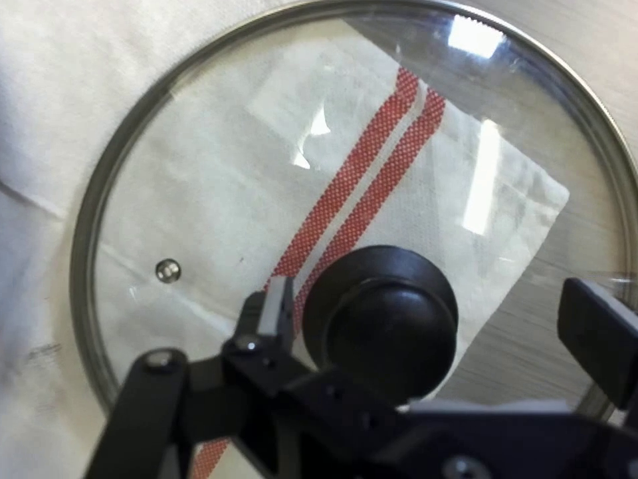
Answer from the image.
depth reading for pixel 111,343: 221 mm
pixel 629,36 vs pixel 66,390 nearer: pixel 629,36
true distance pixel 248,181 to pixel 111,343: 96 mm
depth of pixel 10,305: 222 mm
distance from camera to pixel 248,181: 207 mm
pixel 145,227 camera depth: 210 mm
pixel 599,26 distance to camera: 197 mm
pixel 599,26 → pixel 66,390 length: 283 mm
